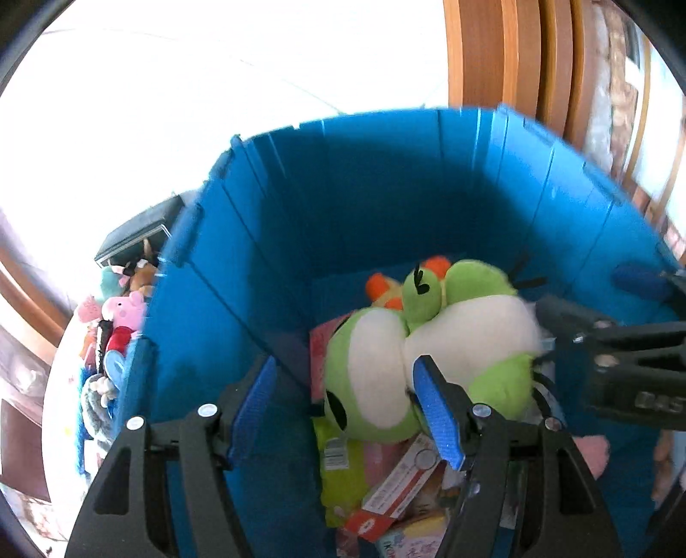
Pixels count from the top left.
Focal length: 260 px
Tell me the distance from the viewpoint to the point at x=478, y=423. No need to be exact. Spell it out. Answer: Seven centimetres
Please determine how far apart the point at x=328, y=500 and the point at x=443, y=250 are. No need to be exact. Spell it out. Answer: Thirty-four centimetres
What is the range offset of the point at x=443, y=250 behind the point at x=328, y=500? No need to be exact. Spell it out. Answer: Thirteen centimetres
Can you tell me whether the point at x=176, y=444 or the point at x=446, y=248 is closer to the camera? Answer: The point at x=176, y=444
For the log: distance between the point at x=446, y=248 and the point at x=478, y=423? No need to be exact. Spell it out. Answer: Thirty-one centimetres
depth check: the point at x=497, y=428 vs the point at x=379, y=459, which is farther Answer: The point at x=379, y=459
